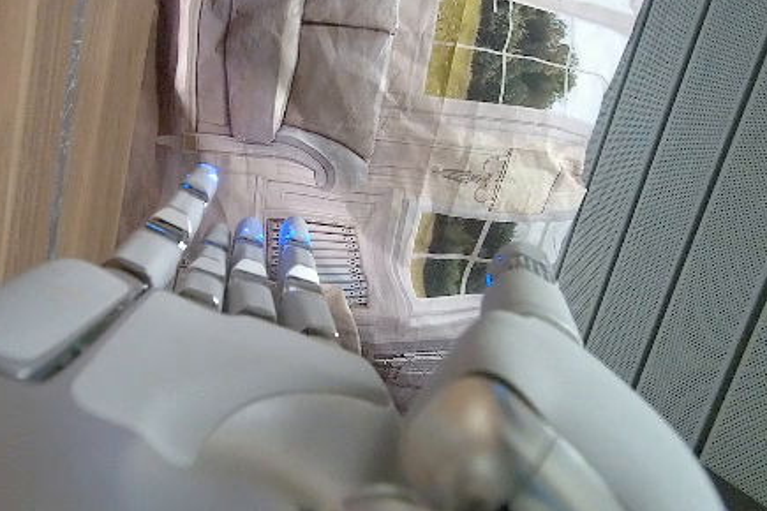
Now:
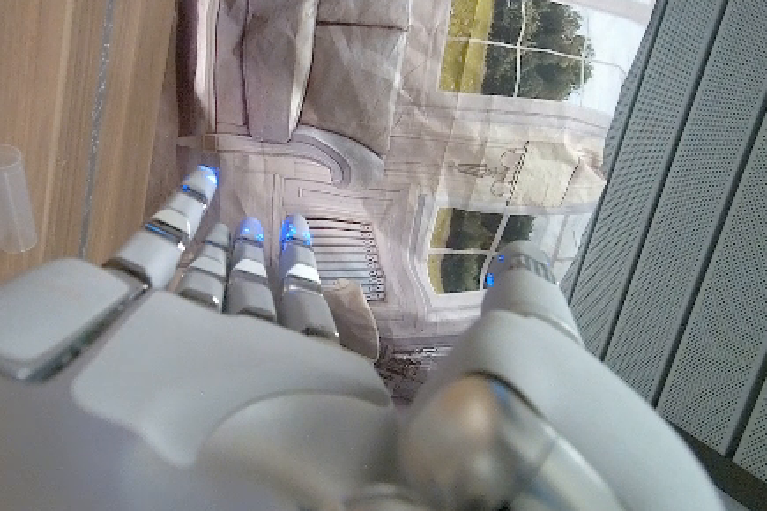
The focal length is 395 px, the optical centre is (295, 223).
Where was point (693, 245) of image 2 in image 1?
[667, 252]
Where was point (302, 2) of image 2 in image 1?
[288, 0]
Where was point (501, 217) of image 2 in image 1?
[484, 223]
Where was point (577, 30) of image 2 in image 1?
[562, 39]
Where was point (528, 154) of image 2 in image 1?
[511, 161]
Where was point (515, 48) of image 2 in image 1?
[501, 55]
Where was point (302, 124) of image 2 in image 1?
[286, 125]
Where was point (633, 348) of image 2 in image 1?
[607, 350]
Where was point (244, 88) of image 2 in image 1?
[226, 87]
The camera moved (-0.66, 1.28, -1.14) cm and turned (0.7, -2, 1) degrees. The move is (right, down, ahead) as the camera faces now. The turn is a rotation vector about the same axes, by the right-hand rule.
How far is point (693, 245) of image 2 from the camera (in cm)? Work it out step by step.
Same point in image 1: (667, 252)
Lens distortion: small
Corrected for the turn = (667, 252) rotated by (-0.7, 2, -1) degrees = (695, 251)
Parallax in y = 251 - 245 = 6 px, too small to triangulate
Depth by eye: about 120.8 cm
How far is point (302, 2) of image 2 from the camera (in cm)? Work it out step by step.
Same point in image 1: (288, 0)
Lens distortion: small, but non-square pixels can throw off triangulation
Depth by eye: about 64.3 cm
